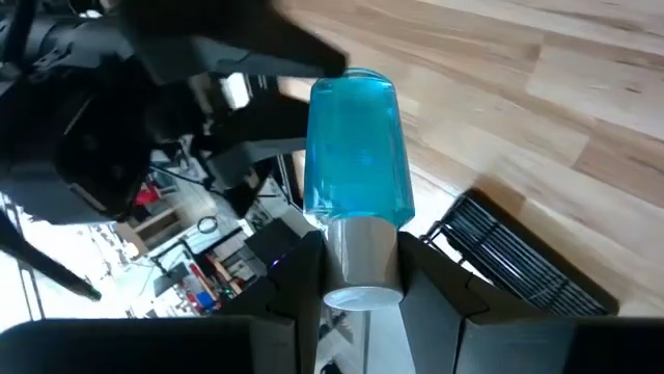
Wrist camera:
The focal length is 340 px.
Measured from the camera, the spot at pixel 301,154 is 2ft away.
For the spot at pixel 101,262 versus the blue liquid bottle at 355,147, closer to the camera is the blue liquid bottle at 355,147.
Between the spot at pixel 52,153 and the spot at pixel 201,258, the lens is nearest to the spot at pixel 52,153.
Judging by eye, the spot at pixel 210,221 is 14ft from the camera.
When the spot at pixel 338,207 and the spot at pixel 195,306 are compared by camera distance, the farther is the spot at pixel 195,306.
Between the spot at pixel 52,153 and the spot at pixel 210,221, the distance is 14ft.
